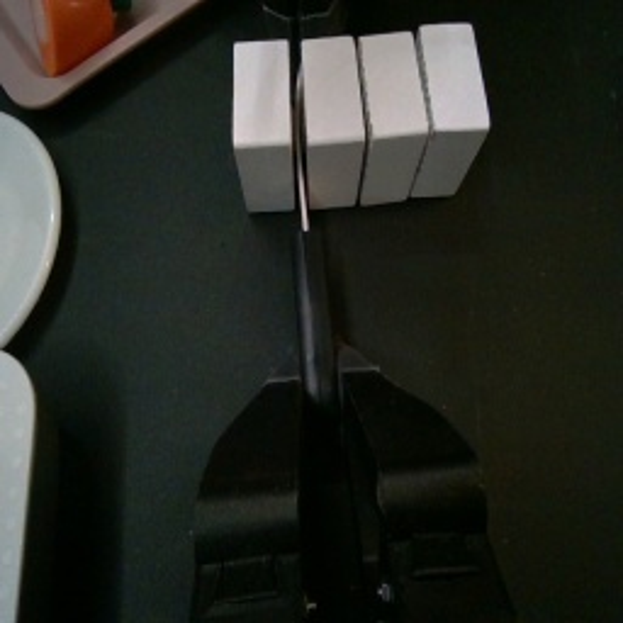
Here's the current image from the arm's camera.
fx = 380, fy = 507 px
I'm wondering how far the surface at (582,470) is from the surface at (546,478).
Around 1.6 cm, point to point.
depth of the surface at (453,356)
Roughly 17.2 cm.
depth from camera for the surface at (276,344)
17.3 cm from the camera.
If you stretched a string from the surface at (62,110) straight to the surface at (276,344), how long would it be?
The distance is about 15.2 cm.
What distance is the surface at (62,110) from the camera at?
The camera is 20.2 cm from the surface at (62,110).
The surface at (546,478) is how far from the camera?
Depth: 16.1 cm.
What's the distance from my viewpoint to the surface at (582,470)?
Maybe 16.2 cm.
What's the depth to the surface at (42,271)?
Depth: 17.0 cm.
